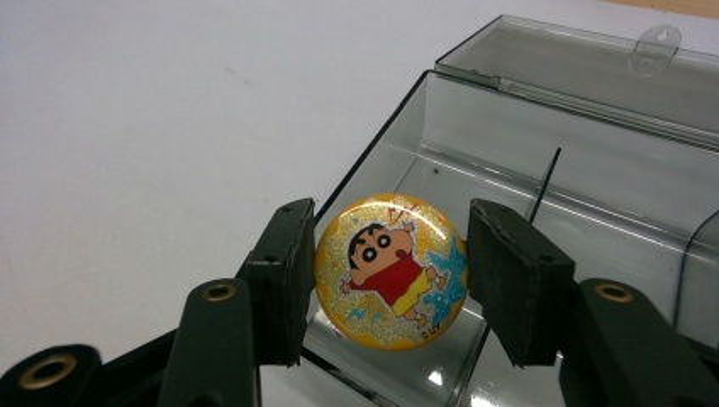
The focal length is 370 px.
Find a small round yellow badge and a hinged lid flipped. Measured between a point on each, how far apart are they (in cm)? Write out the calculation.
Small round yellow badge: pixel (390, 262), depth ~ 9.0 cm
Hinged lid flipped: pixel (643, 83), depth ~ 19.8 cm
Difference in the image plane ~ 16.7 cm
Depth difference = 19.8 - 9.0 = 10.8 cm
Total distance = sqrt(difference in the image plane**2 + depth difference**2) = sqrt(16.7**2 + 10.8**2) = 19.9 cm
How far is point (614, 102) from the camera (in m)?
0.193
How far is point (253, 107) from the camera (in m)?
0.220
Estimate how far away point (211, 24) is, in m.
0.281
